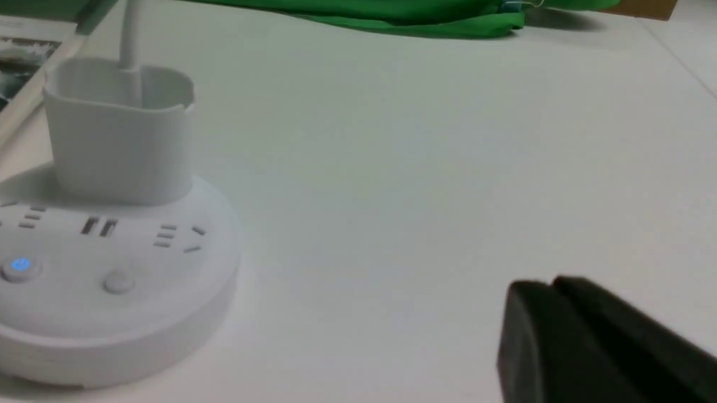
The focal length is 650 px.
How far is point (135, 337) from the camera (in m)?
0.267
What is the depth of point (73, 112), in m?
0.302
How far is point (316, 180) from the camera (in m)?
0.421
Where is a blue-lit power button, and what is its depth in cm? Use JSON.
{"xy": [20, 268], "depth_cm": 28.0}
